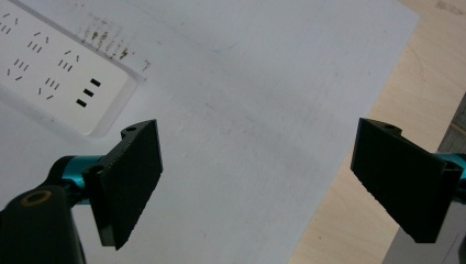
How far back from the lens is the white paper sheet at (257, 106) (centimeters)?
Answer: ~30.6 cm.
